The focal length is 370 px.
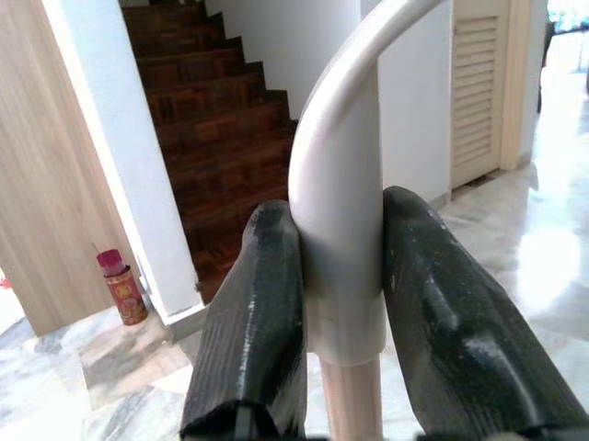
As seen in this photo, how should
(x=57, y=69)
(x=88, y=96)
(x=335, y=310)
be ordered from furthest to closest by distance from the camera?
(x=57, y=69) → (x=88, y=96) → (x=335, y=310)

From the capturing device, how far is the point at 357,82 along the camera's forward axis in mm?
68

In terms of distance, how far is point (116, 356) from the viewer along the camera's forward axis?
1.278 metres

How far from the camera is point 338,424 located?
4.26 inches

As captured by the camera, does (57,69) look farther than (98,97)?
Yes

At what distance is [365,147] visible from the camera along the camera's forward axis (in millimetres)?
75

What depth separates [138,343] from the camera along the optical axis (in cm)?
132.1

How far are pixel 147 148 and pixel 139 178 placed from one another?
0.298 ft

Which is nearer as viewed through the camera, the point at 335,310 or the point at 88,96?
the point at 335,310

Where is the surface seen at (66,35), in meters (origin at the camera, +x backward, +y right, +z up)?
(-0.961, -0.587, 0.464)

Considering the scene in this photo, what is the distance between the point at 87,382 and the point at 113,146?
29.77 inches

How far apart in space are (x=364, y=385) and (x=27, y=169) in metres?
1.512

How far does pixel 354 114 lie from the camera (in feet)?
0.233

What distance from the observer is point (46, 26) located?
4.006 ft

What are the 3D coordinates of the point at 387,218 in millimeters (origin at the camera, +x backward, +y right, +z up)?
(-81, 20, -1)

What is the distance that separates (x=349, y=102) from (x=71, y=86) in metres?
1.506

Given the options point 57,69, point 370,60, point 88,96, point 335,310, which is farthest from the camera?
point 57,69

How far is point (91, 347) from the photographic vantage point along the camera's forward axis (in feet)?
4.399

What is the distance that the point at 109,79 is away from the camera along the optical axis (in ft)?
3.252

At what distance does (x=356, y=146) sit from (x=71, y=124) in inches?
59.06

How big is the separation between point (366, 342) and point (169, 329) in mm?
1300

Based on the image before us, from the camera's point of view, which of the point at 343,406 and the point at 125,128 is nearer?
the point at 343,406

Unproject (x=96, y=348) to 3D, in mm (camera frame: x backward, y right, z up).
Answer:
(-1331, -711, -481)
